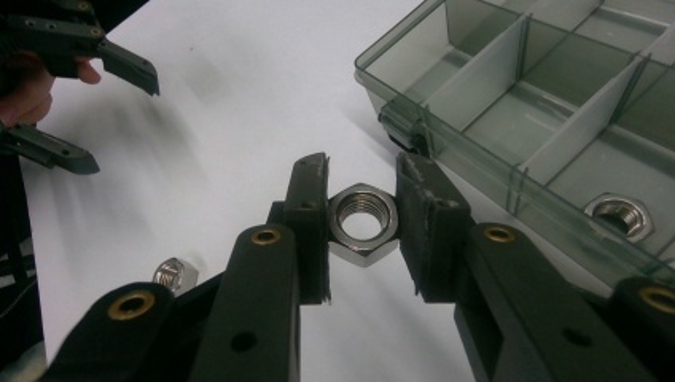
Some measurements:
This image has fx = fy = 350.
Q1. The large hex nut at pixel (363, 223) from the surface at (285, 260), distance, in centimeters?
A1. ~11.6 cm.

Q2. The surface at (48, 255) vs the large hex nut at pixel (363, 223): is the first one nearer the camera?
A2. No.

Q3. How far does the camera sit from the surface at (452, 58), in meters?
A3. ~0.208 m.

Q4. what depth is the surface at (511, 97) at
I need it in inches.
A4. ~7.2 in.

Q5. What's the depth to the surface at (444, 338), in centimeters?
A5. ~14.3 cm.

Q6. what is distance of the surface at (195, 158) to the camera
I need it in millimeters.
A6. ~249 mm.

